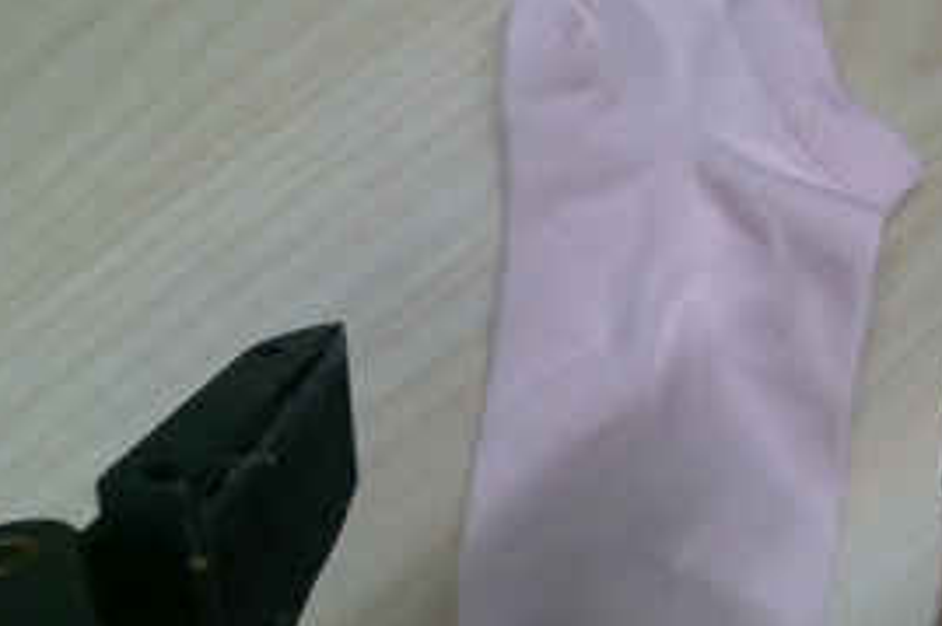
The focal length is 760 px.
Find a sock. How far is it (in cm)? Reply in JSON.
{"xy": [712, 180], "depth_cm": 17.2}
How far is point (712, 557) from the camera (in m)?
0.15
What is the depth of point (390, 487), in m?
0.15
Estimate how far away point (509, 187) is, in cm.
16.8
